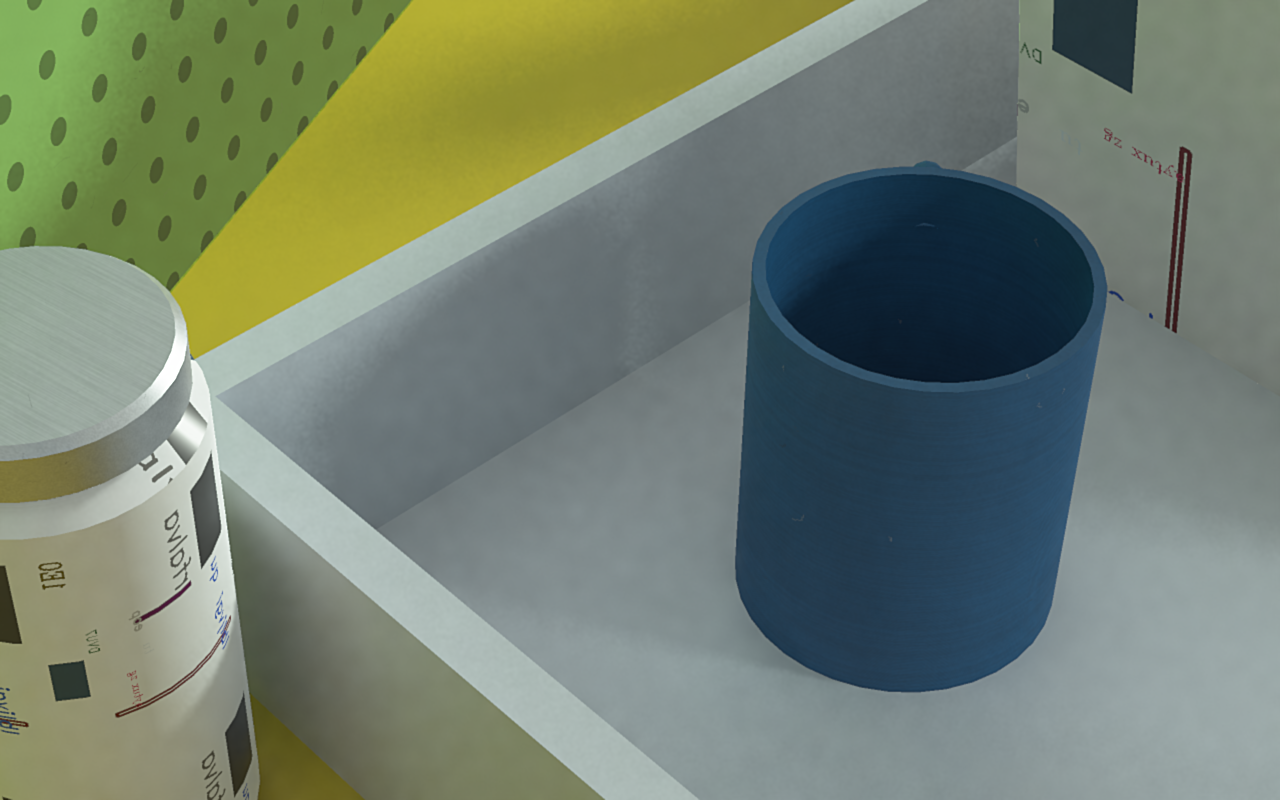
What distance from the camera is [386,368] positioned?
624 millimetres

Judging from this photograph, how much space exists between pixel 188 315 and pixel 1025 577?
0.257 m

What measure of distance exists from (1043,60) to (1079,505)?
122 millimetres

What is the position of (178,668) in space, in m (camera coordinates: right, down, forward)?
(-0.095, 0.055, 0.525)

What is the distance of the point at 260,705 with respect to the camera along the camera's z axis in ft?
2.015

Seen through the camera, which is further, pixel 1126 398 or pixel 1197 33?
pixel 1126 398

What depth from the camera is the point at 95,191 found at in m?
0.925

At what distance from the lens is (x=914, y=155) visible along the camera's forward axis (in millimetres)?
748

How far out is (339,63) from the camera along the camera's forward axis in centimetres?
109.9

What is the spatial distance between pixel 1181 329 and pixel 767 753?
19.5cm

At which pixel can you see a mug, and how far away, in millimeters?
[903,474], 568 millimeters

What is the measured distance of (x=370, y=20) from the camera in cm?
111.9

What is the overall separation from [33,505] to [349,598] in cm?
8.5

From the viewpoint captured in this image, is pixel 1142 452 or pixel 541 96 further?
pixel 541 96

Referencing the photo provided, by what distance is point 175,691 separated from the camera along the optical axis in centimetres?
52.8

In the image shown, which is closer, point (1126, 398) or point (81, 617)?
point (81, 617)

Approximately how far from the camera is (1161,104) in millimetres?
663

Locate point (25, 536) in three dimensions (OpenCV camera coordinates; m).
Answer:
(-0.116, 0.026, 0.483)
